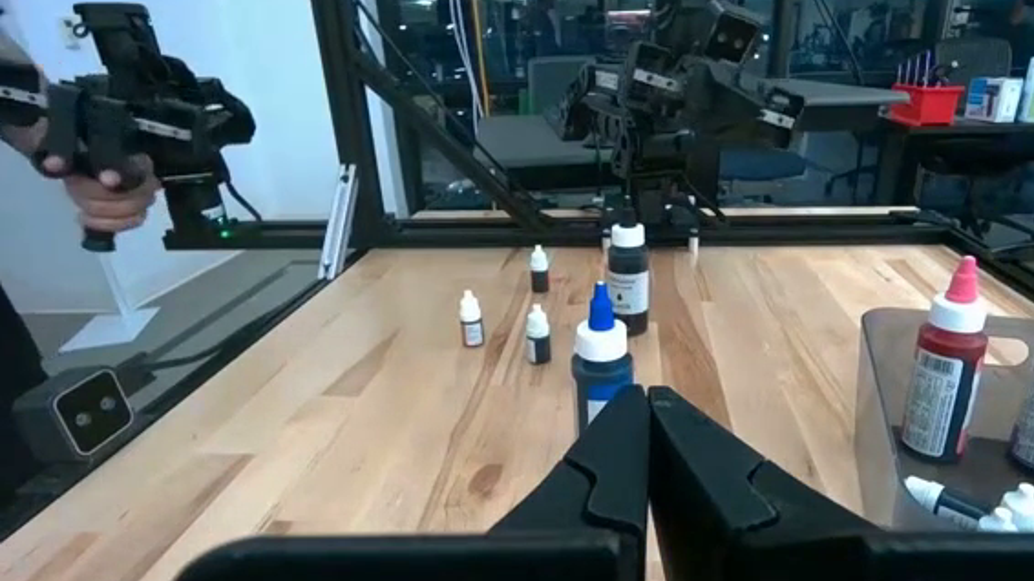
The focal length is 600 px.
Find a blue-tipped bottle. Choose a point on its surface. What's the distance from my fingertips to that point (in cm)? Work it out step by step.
Where the fingertips would meet: at (649, 408), depth ≈ 10.9 cm
Blue-tipped bottle: at (603, 360), depth ≈ 31.4 cm
Ahead = object depth - fingertip depth = 31.4 - 10.9 = 20.5 cm
Right of the fingertips ≈ -0.5 cm
Down from the fingertips ≈ 1.0 cm
Straight-line distance = sqrt(ahead^2 + right^2 + down^2) = sqrt(20.5^2 + (-0.5)^2 + 1.0^2) = 20.5 cm
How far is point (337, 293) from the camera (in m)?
0.638
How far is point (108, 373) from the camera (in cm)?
38.2
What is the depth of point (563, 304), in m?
0.594
